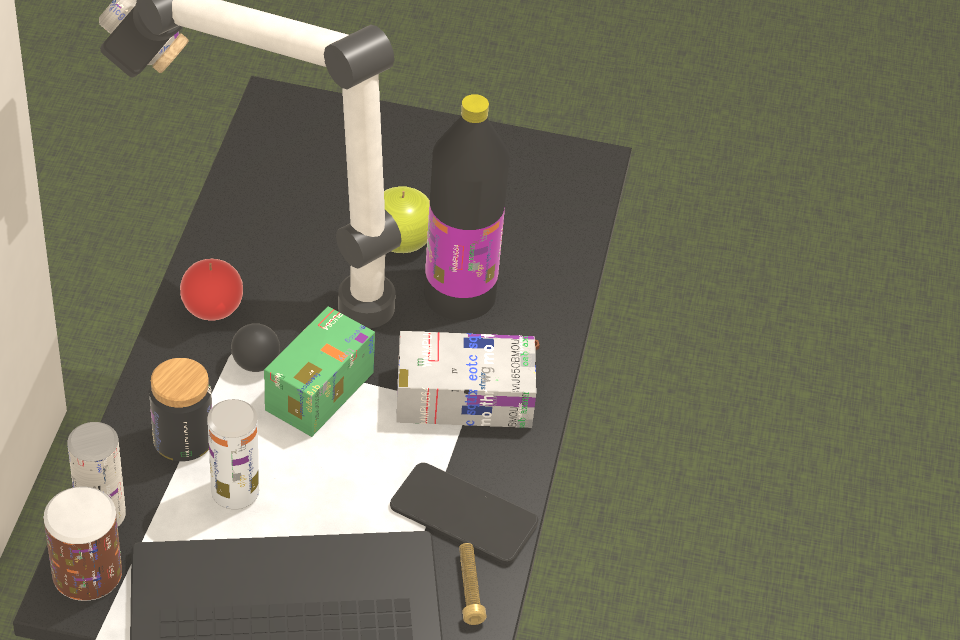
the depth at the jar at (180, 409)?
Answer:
Somewhere near 2.32m.
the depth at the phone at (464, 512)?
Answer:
Somewhere near 2.35m.
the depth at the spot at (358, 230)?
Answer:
Somewhere near 2.44m.
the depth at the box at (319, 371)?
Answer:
Somewhere near 2.39m.
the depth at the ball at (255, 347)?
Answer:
Somewhere near 2.44m.
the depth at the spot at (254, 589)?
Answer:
Somewhere near 2.26m.
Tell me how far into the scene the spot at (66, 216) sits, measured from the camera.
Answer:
It's about 3.77m away.
